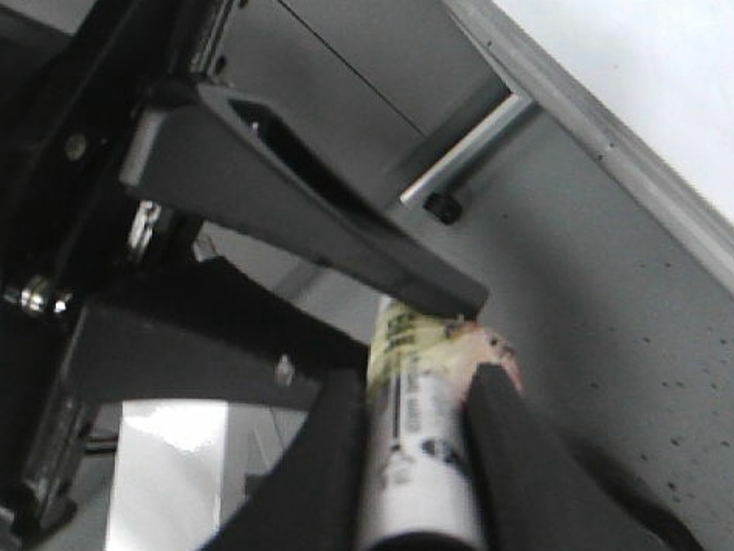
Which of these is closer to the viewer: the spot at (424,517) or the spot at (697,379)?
spot at (424,517)

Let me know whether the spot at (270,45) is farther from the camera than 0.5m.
Yes

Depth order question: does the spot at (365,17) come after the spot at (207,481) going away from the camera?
Yes

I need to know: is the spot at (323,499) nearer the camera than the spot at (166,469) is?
Yes

